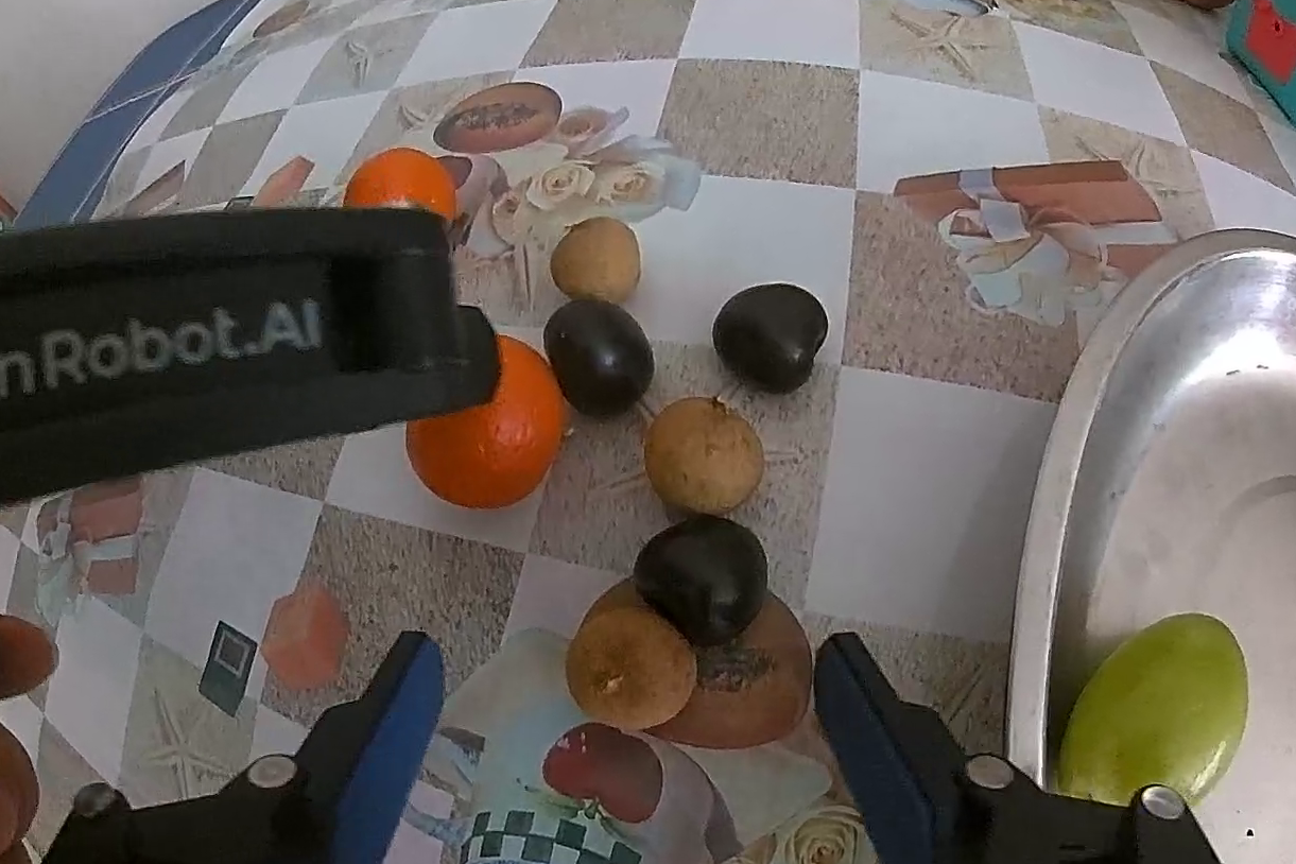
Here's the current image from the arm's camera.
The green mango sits 82 millimetres from the camera.
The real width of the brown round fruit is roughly 26 millimetres.
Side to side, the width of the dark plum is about 26 millimetres.
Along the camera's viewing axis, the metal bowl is 104 millimetres out.
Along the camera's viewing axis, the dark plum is 125 millimetres out.
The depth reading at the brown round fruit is 120 millimetres.
